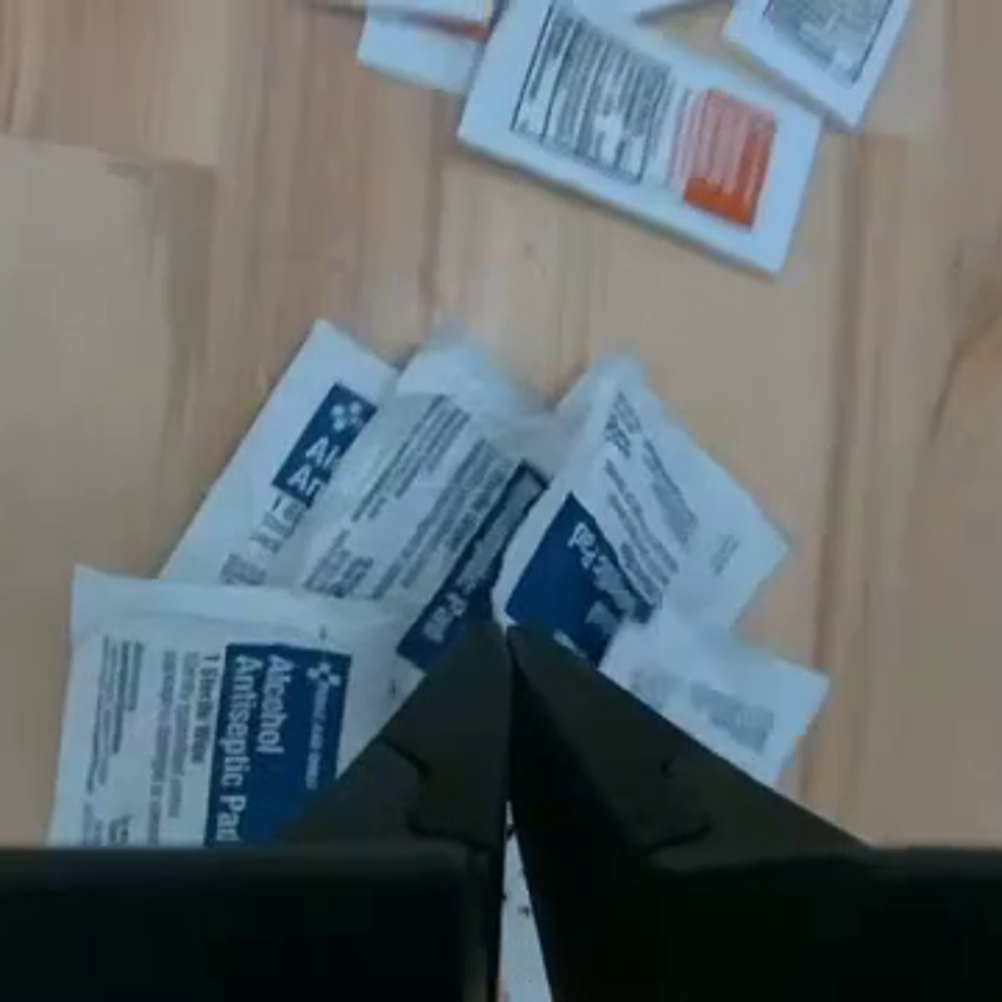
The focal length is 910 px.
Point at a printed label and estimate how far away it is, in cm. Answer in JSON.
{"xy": [279, 727], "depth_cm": 13.5}
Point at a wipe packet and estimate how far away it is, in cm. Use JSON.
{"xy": [315, 416], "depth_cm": 13.5}
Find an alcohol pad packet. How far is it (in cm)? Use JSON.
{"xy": [421, 510], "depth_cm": 14.0}
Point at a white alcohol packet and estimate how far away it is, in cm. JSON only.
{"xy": [235, 683], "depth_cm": 13.3}
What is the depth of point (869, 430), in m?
0.167
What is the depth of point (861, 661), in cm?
16.7
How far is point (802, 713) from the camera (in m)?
0.162
